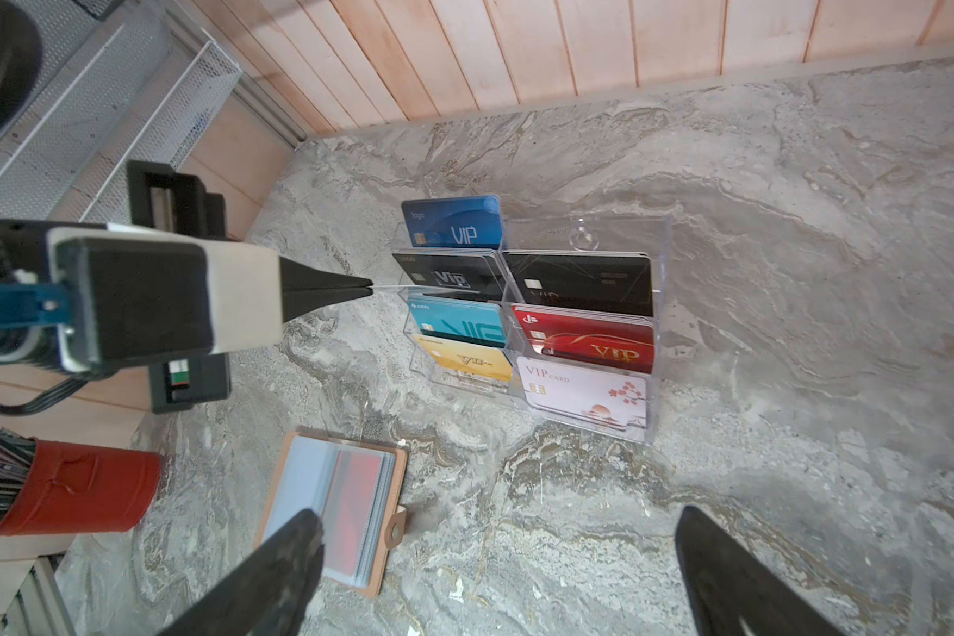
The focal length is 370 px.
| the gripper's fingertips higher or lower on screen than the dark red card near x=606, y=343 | lower |
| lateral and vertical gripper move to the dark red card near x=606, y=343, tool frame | right 2.8 inches, then down 1.1 inches |
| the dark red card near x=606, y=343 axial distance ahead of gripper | 5.3 inches |
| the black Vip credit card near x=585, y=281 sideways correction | right 2.2 inches |
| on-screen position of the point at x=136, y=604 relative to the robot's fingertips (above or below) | below |
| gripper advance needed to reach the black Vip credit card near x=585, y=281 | 5.8 inches |
